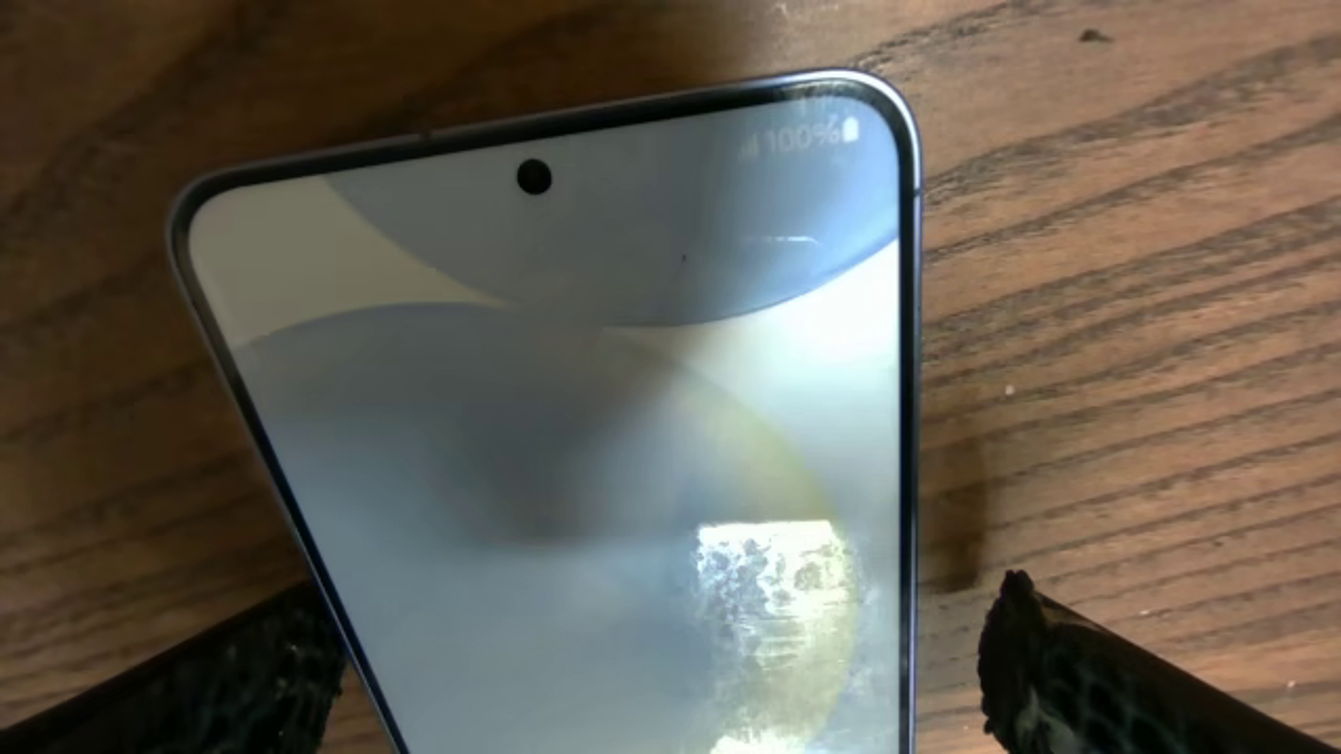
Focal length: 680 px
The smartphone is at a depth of 83 mm.
